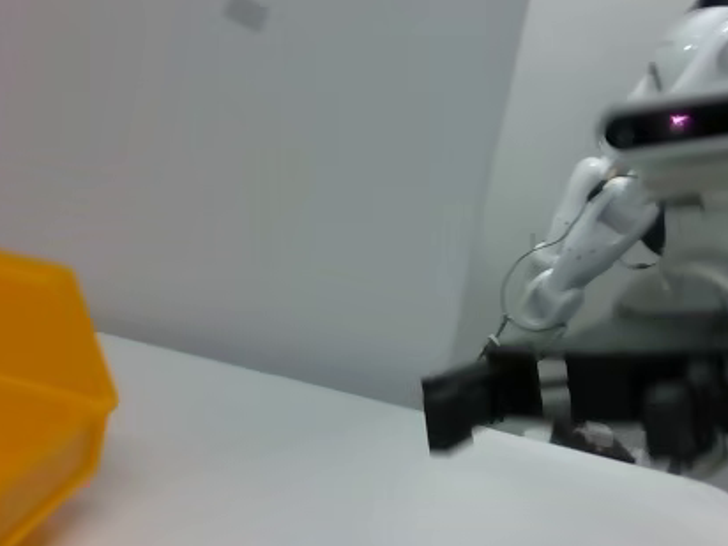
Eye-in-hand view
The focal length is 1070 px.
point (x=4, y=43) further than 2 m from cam No.
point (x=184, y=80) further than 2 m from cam No.
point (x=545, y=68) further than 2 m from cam Yes.
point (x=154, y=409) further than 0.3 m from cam Yes.
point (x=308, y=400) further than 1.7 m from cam No.
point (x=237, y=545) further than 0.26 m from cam Yes.
